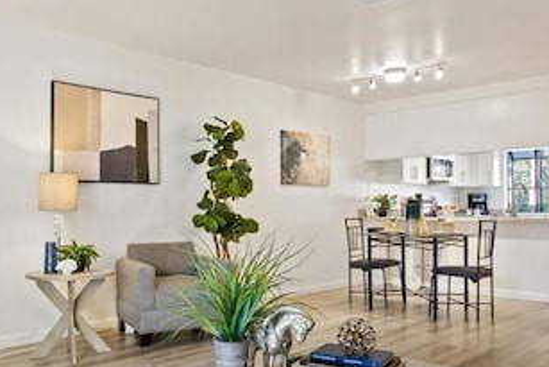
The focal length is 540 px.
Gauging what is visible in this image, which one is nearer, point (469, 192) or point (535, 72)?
point (535, 72)

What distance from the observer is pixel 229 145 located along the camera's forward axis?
5.22 m

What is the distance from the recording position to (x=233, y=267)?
1849 millimetres

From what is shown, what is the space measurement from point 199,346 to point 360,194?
161 inches

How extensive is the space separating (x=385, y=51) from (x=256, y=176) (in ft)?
6.32

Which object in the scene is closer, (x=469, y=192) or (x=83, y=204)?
(x=83, y=204)

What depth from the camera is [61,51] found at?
4.34m

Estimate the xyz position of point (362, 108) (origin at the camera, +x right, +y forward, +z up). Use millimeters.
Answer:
(1165, 7707, 1028)

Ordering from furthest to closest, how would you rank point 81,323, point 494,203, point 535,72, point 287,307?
point 494,203, point 535,72, point 81,323, point 287,307

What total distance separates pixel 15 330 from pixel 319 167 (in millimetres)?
4146

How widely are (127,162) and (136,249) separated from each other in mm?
786

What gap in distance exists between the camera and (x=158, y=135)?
5.02 metres

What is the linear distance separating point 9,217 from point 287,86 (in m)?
3.64

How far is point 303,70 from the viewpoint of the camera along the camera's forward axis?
5815 mm

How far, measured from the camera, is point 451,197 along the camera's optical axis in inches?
301

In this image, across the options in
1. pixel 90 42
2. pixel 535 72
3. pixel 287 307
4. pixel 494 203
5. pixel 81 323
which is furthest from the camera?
pixel 494 203

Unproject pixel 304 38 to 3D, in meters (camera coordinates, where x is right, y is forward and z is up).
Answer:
(0.24, 4.72, 1.23)

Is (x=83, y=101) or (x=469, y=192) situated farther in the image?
(x=469, y=192)

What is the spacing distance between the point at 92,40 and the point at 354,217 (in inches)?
168

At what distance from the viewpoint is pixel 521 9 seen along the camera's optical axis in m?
4.22

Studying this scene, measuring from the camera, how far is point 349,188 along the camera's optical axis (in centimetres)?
746

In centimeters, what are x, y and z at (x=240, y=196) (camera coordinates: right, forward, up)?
(-34, 512, -12)

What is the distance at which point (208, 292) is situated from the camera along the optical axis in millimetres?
1787
